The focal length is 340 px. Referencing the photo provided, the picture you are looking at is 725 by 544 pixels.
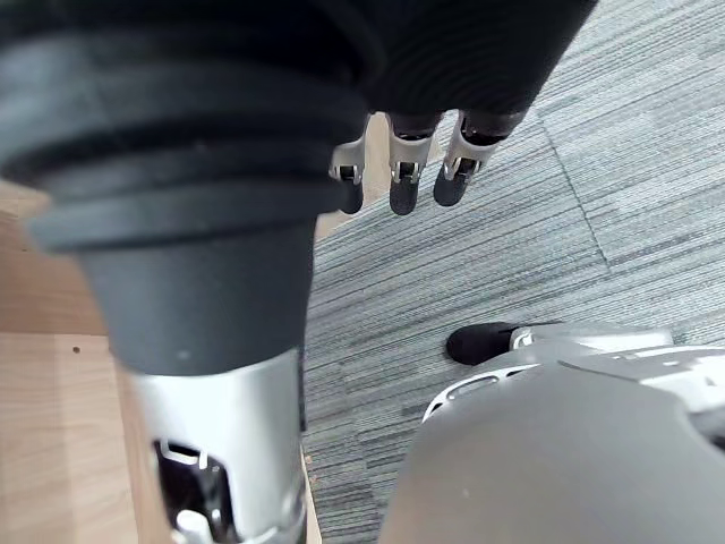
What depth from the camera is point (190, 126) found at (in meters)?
0.04

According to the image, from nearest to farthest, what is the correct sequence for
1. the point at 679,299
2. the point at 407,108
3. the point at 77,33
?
the point at 77,33 → the point at 407,108 → the point at 679,299

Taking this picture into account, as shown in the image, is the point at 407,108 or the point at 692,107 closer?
the point at 407,108

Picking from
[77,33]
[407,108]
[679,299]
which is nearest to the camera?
[77,33]

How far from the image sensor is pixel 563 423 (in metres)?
0.07

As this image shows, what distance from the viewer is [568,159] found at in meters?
0.56

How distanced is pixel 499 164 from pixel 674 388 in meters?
0.62

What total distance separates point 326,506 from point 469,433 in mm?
638

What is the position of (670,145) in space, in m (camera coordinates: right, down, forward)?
(0.492, -0.217, 0.517)

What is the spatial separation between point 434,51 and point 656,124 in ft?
2.27

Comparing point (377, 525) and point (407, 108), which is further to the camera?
point (377, 525)

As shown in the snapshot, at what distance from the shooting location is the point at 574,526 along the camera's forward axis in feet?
0.18

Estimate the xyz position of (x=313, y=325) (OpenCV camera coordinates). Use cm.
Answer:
(-7.8, 8.1, 68.6)

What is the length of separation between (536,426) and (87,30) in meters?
0.11

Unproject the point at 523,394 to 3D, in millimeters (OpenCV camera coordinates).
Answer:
(52, 33, 103)

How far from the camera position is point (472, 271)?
592mm

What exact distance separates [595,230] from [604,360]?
0.54 meters

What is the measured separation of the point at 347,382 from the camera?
643mm

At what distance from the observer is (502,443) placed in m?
0.08

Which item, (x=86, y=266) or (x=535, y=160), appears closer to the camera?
(x=86, y=266)

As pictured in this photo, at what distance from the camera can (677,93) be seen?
52.3 cm

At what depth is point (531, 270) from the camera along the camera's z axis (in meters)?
0.56

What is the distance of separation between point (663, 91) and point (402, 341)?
58.5 centimetres
